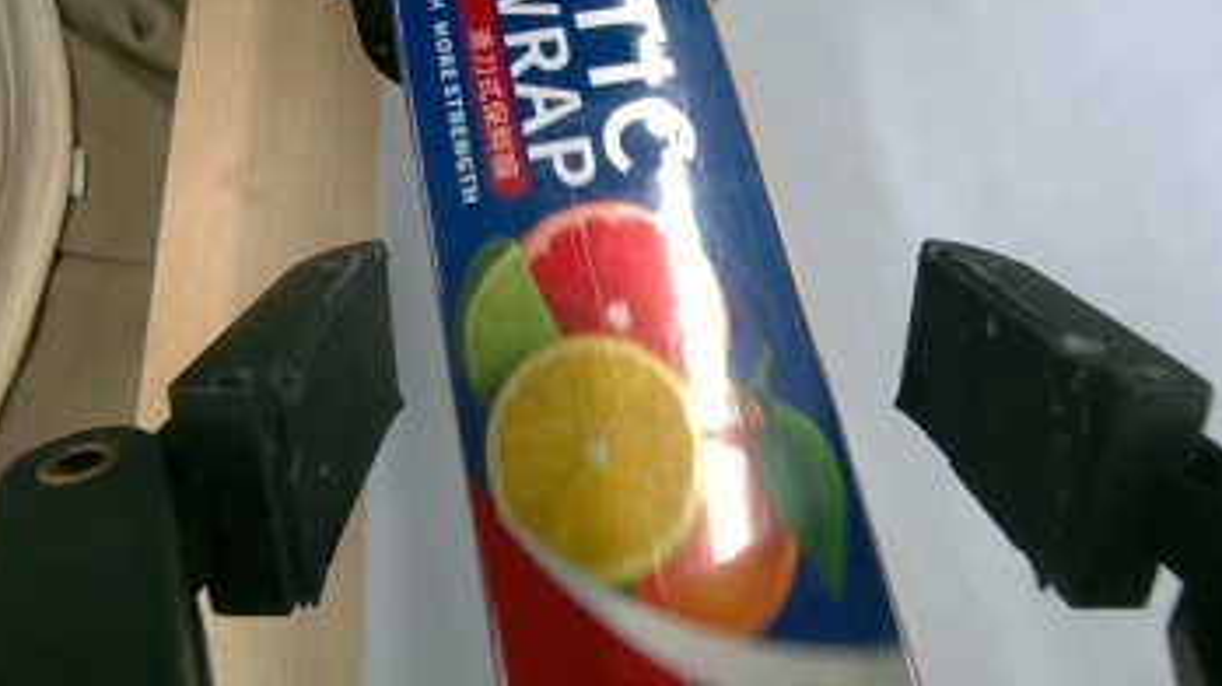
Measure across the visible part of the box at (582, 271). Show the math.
Physical size ≈ 4.7 cm
Endpoints: (441, 295), (779, 238)
Apparent size = √((779 − 441)² + (295 − 238)²) = 343 px
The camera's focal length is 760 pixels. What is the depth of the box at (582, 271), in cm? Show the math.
Distance = focal length × physical size / apparent size = 760 × 4.7 / 343 = 10.4 cm
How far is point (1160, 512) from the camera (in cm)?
6.9
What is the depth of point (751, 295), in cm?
10.1
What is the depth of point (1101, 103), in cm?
23.1
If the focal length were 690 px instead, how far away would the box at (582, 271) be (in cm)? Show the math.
Distance = focal length × physical size / apparent size = 690 × 4.7 / 343 = 9.5 cm
